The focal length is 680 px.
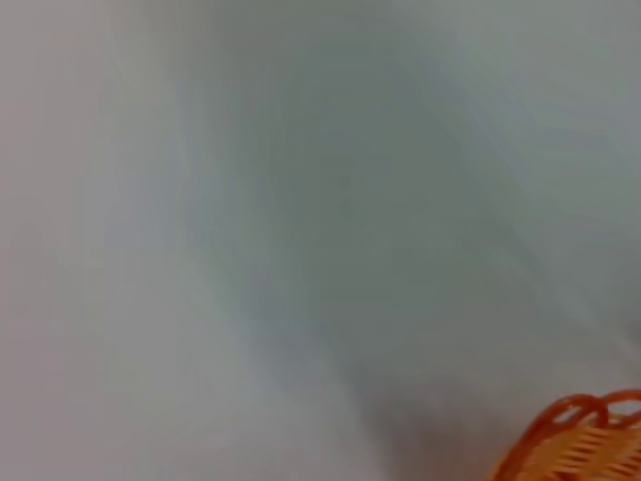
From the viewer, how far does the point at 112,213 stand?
0.795 ft

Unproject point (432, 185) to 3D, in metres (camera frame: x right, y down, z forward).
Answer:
(0.046, -0.023, 0.282)

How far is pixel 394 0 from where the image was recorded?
0.305 m

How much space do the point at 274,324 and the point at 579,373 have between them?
125 mm

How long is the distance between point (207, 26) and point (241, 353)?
0.131 metres

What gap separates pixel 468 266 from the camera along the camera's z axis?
0.276 meters

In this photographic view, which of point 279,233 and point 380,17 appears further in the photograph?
point 380,17

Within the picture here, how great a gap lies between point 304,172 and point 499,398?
114mm

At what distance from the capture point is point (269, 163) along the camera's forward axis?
0.869 feet

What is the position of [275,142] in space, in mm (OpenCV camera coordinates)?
(-18, -39, 268)

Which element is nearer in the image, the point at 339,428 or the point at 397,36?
the point at 339,428

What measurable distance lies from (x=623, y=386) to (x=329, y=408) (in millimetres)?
124

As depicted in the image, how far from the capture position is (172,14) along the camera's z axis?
0.273 meters

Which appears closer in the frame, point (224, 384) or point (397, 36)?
point (224, 384)

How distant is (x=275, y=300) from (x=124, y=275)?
0.054 meters

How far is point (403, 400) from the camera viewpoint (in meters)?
0.253

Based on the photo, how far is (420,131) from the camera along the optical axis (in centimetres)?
28.9

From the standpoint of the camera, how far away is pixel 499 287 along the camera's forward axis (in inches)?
10.92

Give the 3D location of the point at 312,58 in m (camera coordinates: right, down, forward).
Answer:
(-0.003, -0.076, 0.284)

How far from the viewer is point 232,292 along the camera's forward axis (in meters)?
0.246

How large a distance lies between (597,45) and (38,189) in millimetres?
258
